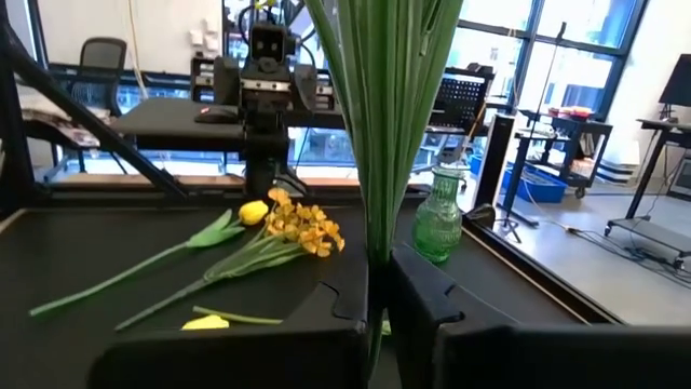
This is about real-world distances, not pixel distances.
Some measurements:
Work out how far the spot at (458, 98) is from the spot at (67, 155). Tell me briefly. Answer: Estimated: 3.02 m.
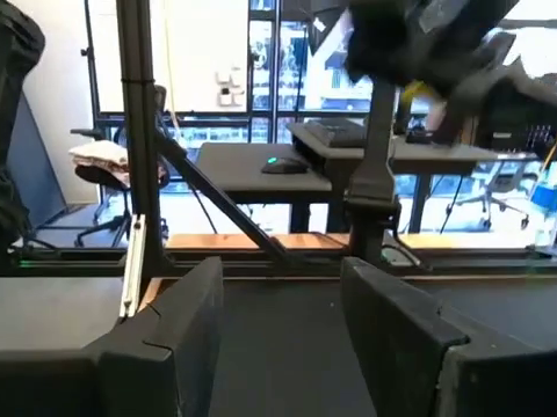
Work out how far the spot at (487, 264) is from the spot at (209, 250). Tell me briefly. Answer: Estimated: 0.48 m.
